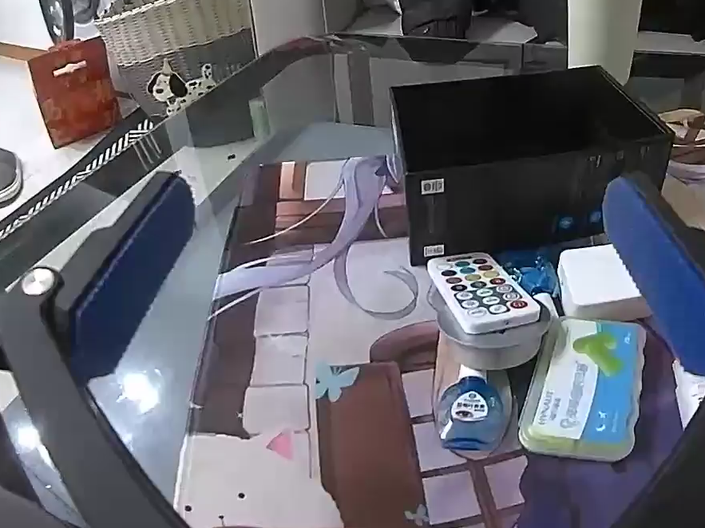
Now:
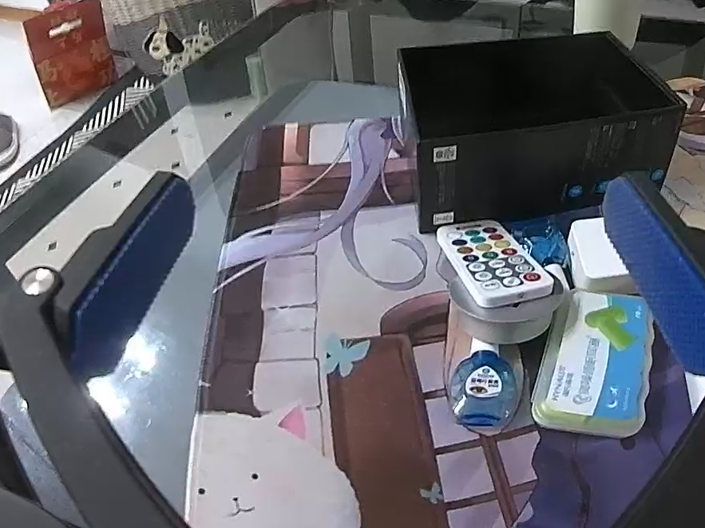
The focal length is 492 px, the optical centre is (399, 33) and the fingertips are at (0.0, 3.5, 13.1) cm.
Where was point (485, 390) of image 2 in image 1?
[471, 414]
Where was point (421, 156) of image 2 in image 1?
[410, 188]
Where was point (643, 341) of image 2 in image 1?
[632, 367]
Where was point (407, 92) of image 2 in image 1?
[398, 128]
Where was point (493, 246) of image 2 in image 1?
[481, 276]
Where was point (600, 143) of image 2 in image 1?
[588, 174]
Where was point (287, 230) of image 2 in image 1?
[281, 262]
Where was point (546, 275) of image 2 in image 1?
[533, 303]
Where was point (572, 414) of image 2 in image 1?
[559, 437]
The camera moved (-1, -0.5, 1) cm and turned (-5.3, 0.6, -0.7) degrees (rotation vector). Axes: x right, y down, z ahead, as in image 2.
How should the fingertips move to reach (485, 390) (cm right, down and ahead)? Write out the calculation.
In image 1: (471, 414)
Lens distortion: too large to triangulate
Estimated depth ≈ 17.3 cm
Right of the camera ≈ 3.8 cm
Down from the camera ≈ 15.8 cm
Offset = (right, down, depth) - fingertips = (3.8, 15.8, 17.3) - (0.0, 3.5, 13.1) = (3.8, 12.3, 4.2) cm
Would closing now pinch that exact spot? no
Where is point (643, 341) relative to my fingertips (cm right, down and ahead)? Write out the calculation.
In image 1: (632, 367)
Lens distortion: too large to triangulate
Estimated depth ≈ 18.4 cm
Right of the camera ≈ 11.9 cm
Down from the camera ≈ 15.2 cm
Offset = (right, down, depth) - fingertips = (11.9, 15.2, 18.4) - (0.0, 3.5, 13.1) = (11.9, 11.7, 5.3) cm
Would closing now pinch that exact spot? no
